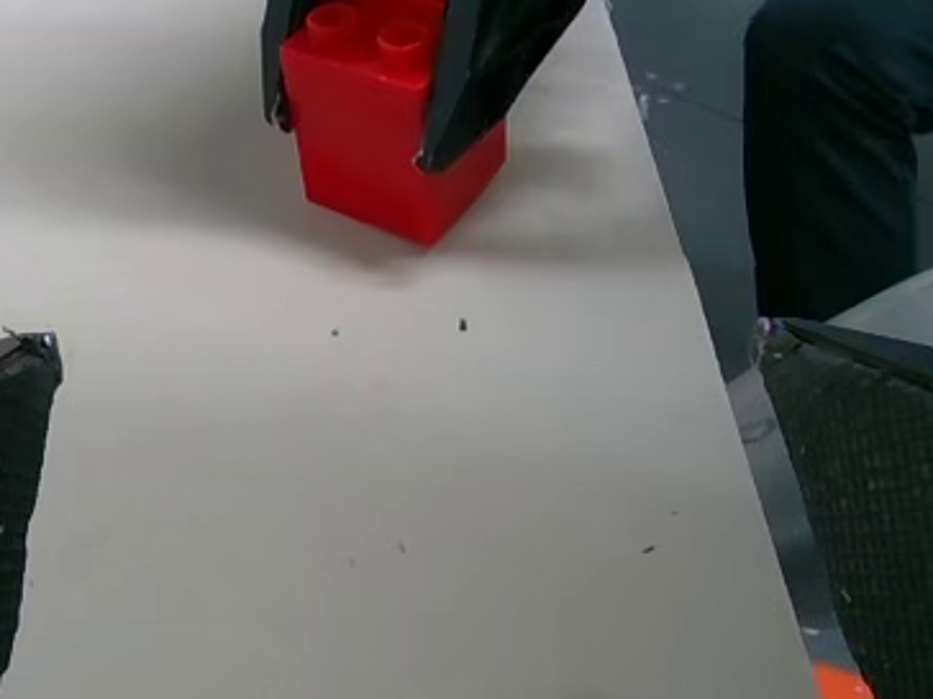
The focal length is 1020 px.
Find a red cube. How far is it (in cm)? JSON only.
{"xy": [357, 65], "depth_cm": 17.5}
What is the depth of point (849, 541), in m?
0.086
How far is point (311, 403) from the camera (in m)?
0.180
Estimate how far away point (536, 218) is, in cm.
20.7
